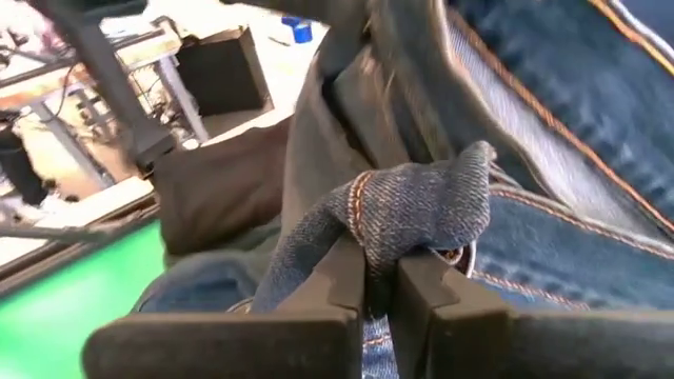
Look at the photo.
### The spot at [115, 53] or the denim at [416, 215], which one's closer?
denim at [416, 215]

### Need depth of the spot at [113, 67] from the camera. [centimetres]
46.2

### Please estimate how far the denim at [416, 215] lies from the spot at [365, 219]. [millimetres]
13

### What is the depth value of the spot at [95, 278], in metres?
0.563

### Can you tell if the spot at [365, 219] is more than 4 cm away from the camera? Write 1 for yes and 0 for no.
1

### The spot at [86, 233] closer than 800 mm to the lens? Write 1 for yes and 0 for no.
1

